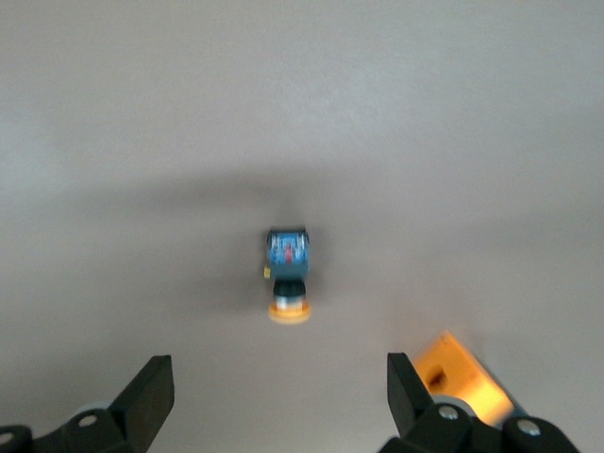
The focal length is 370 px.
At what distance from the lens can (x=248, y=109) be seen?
0.302m

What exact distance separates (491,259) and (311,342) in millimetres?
186

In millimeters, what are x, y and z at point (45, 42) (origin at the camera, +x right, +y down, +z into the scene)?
(-204, -146, 286)

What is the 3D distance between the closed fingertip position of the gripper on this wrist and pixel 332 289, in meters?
0.180

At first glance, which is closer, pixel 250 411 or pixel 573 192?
pixel 573 192

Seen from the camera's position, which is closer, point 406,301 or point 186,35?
point 186,35

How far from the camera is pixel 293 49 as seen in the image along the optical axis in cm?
29.2

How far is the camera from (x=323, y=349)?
35.5cm

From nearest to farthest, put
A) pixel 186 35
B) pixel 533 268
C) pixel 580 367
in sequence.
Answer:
pixel 186 35, pixel 533 268, pixel 580 367

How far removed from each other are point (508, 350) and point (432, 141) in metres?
0.223

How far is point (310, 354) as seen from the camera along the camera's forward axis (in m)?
0.355

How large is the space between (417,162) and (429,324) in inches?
6.12

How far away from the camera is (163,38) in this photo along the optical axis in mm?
287

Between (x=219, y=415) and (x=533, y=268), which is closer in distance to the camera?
(x=533, y=268)

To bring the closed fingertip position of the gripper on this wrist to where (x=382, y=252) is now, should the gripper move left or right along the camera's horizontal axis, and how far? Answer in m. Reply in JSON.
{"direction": "right", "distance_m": 0.082}

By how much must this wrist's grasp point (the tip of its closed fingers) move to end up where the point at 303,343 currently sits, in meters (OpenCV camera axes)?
(0.010, 0.052, 0.189)

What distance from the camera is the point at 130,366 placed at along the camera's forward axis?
353 millimetres

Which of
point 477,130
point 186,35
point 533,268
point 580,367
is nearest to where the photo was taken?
point 186,35

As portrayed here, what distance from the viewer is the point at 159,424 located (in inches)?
5.39

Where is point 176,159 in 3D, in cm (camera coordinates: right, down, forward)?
(-10.9, -5.9, 30.9)

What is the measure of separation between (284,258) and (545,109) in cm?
25.4

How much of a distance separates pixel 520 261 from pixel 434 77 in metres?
0.186

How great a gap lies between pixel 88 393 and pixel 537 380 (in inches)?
17.81

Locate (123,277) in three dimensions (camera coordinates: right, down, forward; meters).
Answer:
(-0.166, 0.046, 0.332)

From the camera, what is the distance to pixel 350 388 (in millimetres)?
365

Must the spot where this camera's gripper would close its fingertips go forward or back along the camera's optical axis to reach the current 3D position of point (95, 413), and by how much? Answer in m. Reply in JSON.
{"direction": "back", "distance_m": 0.057}

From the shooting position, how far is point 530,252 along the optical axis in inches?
13.27
